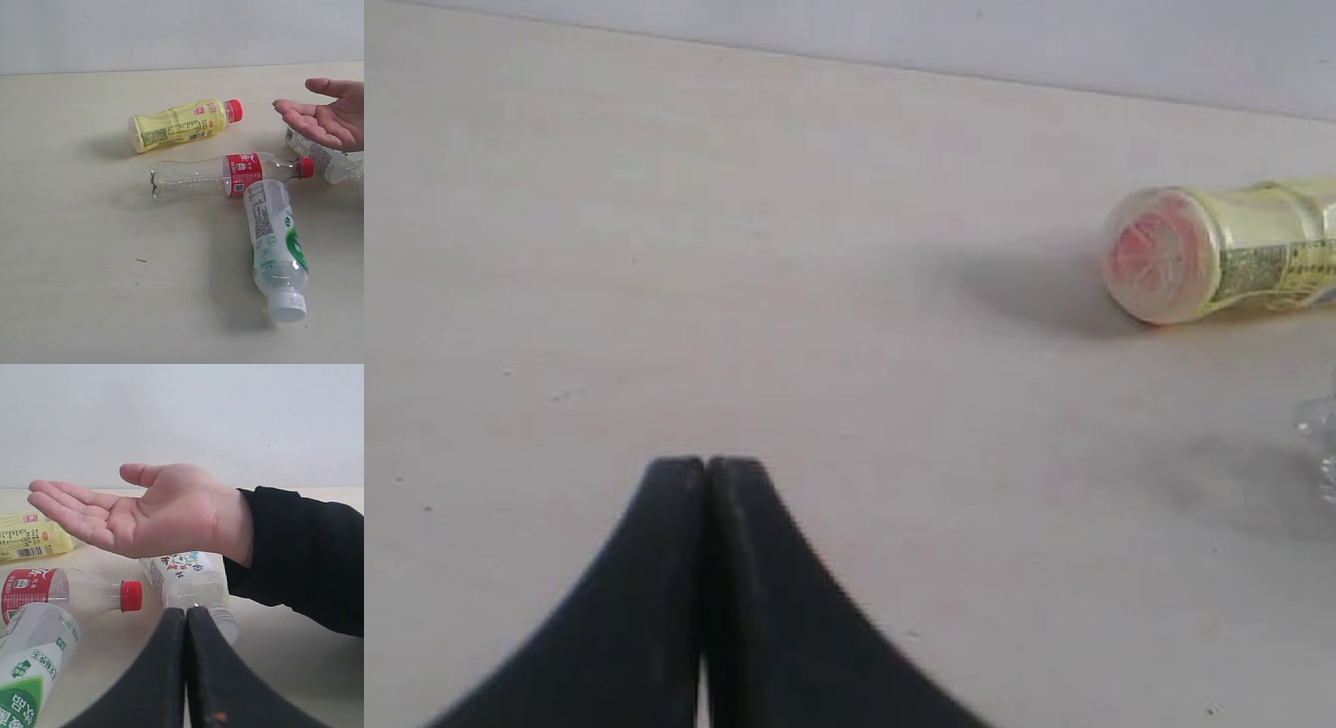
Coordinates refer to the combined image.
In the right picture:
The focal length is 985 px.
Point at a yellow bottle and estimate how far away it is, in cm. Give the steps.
Pixel: (1232, 252)
Edges: (1224, 192), (1231, 307)
Size in the image = √((1231 − 1224)² + (307 − 192)²) = 115 px
Actual size ≈ 5.2 cm
Depth = focal length × actual size / size in the image = 985 × 5.2 / 115 = 44.5 cm
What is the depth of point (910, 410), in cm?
39.7
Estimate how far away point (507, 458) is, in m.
0.349
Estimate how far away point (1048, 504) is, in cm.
36.6
